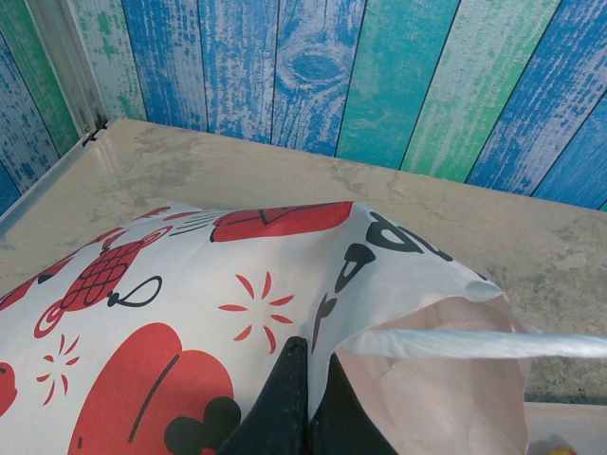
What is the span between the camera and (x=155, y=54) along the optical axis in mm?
477

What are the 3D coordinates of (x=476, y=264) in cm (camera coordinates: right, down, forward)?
(19.2, 4.2, 41.4)

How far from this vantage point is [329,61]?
0.445m

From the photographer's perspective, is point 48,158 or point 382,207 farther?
point 48,158

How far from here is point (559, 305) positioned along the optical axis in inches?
15.27

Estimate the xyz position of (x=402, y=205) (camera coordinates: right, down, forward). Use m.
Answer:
(0.123, -0.029, 0.467)

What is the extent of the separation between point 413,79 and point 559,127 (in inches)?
7.45

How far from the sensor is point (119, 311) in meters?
0.136

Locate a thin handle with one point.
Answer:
(455,343)

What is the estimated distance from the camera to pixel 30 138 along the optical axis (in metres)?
0.463

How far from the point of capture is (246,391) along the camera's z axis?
112 mm

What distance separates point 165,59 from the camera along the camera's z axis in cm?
47.9

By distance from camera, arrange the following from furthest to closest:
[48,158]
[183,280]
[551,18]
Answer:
[48,158]
[551,18]
[183,280]

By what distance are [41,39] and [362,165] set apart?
1.411 ft

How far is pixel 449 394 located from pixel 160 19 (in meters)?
0.497

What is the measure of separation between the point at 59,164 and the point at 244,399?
0.512 metres

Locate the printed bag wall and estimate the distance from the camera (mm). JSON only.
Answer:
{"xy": [189, 284], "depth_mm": 136}

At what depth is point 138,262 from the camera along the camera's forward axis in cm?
15.1

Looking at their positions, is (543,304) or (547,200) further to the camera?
(547,200)
